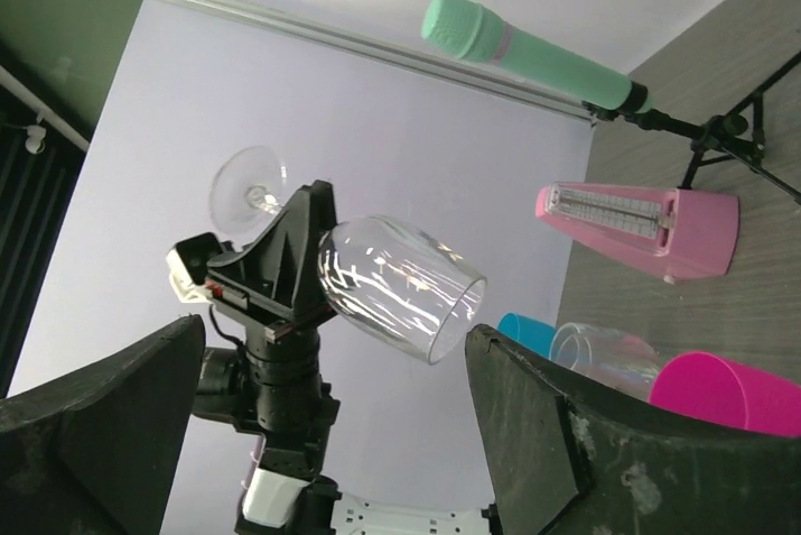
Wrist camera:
Measure the width of the pink wedge-shaped box from the image. Give it in centimetres.
Around 9.6 centimeters

distance camera the pink cup
Give it in centimetres.
Around 34.5 centimeters

what is distance between the pink cup at column 710, row 389 and the black tripod at column 714, row 137
Give it in centimetres.
Around 29.7 centimeters

